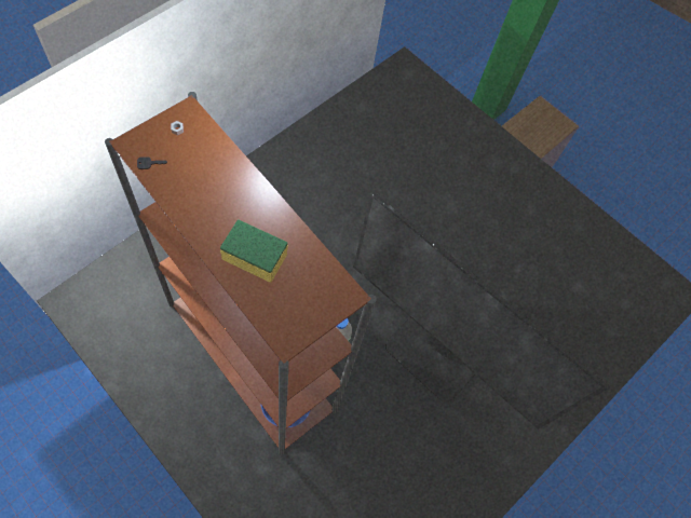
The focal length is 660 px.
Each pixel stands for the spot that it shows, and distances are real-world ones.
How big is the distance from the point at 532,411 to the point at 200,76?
117.6cm

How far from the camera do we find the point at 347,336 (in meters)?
1.577

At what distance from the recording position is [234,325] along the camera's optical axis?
1205mm

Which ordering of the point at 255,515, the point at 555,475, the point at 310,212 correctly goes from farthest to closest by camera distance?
1. the point at 555,475
2. the point at 310,212
3. the point at 255,515

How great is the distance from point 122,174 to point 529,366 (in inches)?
35.56

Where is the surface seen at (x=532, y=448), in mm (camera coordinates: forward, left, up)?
(1647, -457, -464)

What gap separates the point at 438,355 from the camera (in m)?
1.719

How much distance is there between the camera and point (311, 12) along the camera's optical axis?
188.5 cm

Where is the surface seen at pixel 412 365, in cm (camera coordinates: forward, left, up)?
(170.1, -17.1, -27.2)

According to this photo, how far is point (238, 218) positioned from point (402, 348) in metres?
0.809

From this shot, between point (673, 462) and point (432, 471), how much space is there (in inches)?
51.90

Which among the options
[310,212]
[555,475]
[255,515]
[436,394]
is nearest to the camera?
[255,515]

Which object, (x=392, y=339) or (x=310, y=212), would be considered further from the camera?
(x=310, y=212)

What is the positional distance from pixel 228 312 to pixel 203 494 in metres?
0.559

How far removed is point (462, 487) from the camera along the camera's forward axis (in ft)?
5.217

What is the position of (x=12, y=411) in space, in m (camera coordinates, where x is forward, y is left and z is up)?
(2.308, 1.199, -0.551)

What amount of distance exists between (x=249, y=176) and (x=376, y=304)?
788mm

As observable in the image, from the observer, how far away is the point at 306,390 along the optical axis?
1407 millimetres

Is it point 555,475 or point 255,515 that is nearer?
point 255,515

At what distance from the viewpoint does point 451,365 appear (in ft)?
5.612

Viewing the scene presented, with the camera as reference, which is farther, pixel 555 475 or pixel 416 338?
pixel 555 475

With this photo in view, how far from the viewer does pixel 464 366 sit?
1713mm

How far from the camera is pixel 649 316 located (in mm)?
1835
